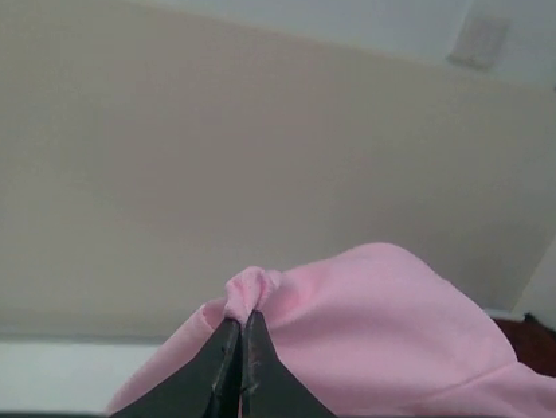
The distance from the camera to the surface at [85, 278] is 84.3 cm.
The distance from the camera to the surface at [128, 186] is 78.4 cm.
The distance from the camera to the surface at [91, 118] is 72.3 cm.
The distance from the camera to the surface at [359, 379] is 17.0 cm.
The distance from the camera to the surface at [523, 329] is 102.1 cm.
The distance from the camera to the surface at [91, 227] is 80.1 cm.
